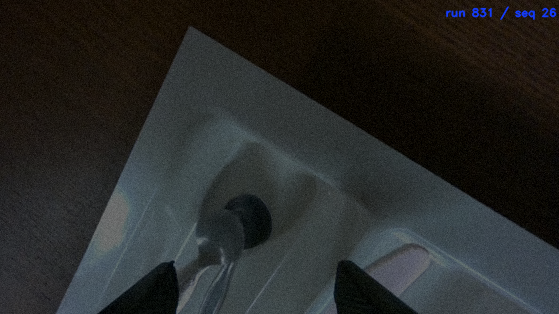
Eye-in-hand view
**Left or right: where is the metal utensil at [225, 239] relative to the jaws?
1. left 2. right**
1. left

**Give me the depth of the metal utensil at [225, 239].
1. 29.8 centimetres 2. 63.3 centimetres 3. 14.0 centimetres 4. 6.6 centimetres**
3. 14.0 centimetres

